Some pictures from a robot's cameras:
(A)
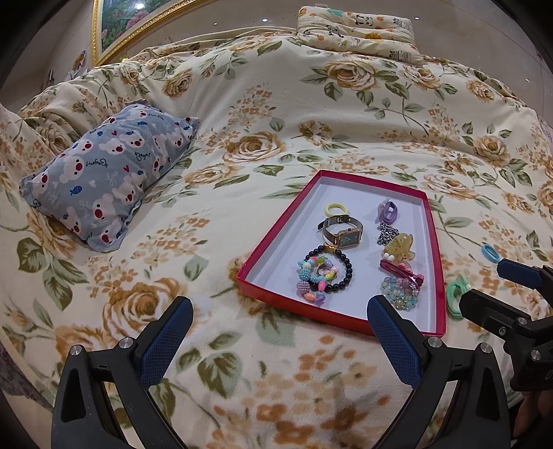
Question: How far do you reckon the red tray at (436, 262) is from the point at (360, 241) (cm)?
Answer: 11.0 cm

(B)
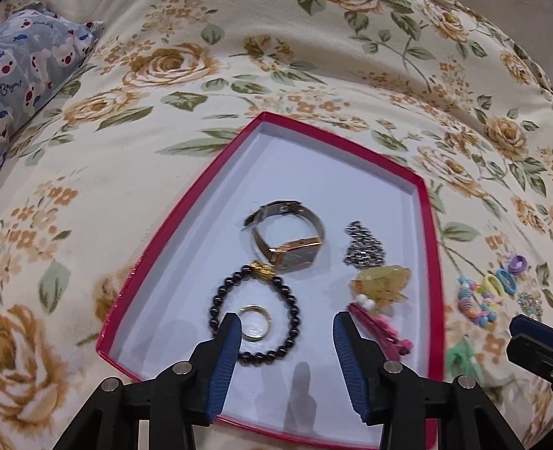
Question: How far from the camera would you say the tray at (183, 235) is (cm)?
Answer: 18.8 cm

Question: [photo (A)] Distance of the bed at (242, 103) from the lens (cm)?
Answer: 57.8 cm

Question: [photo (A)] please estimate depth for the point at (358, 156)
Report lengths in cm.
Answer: 50.8 cm

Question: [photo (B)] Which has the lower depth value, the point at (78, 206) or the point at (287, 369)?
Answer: the point at (287, 369)

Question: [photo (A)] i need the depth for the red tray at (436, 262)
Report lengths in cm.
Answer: 20.7 cm

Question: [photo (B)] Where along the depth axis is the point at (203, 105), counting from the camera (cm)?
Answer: 35.8 cm

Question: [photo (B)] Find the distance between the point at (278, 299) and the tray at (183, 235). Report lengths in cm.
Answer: 8.6 cm

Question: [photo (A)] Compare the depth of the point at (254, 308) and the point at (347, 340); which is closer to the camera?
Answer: the point at (347, 340)

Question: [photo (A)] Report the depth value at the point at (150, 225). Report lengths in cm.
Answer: 40.5 cm

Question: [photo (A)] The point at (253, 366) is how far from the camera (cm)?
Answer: 16.6 cm

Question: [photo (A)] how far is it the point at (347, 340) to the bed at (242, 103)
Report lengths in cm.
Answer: 68.1 cm

